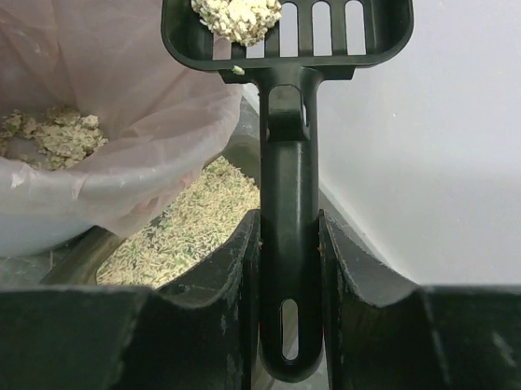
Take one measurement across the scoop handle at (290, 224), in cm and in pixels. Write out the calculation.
Actual size ≈ 2.0 cm
Edge pixels: (262, 225), (318, 224)
Size in pixels = √((318 − 262)² + (225 − 224)²) = 56 px
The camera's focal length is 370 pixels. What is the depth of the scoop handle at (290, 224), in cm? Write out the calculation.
Distance = focal length × actual size ÷ size in pixels = 370 × 2.0 ÷ 56 = 13.2 cm
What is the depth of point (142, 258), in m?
0.444
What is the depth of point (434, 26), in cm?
50.1
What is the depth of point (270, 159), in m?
0.135
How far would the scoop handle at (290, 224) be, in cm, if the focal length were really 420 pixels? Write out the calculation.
Distance = focal length × actual size ÷ size in pixels = 420 × 2.0 ÷ 56 = 15.0 cm
